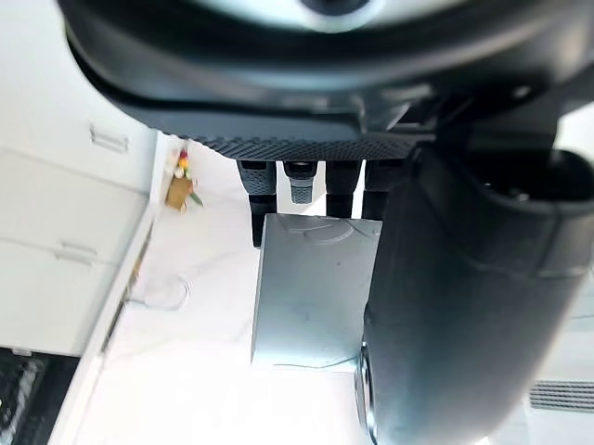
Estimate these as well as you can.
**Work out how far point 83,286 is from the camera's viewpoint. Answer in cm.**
120.2

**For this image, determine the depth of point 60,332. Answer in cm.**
111.1

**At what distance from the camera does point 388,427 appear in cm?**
7.0

